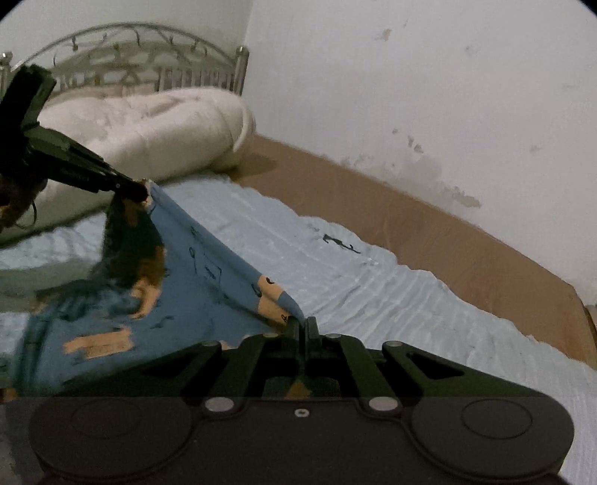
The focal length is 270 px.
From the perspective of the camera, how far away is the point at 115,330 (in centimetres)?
22.6

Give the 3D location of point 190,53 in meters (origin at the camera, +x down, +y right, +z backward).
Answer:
(-1.024, -0.579, -1.171)

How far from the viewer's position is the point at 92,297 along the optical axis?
0.253 meters

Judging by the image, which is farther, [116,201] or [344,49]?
[344,49]

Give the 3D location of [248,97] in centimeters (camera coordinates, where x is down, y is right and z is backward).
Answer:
(-88.7, -30.6, -152.5)

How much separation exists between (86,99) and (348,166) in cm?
116.5

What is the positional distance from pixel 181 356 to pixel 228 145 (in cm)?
77.9

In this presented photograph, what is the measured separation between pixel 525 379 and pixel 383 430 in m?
0.388

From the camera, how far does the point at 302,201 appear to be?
2.595 feet

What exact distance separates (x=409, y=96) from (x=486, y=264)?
2.434 feet

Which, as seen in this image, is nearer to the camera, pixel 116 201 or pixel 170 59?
pixel 116 201

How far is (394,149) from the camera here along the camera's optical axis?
110.8 cm

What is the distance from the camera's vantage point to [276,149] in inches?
51.75

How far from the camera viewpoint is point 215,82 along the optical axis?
1.376 metres

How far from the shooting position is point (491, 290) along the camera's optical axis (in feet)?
1.847

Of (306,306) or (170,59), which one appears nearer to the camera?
(306,306)

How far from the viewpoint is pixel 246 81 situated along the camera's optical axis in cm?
149.5
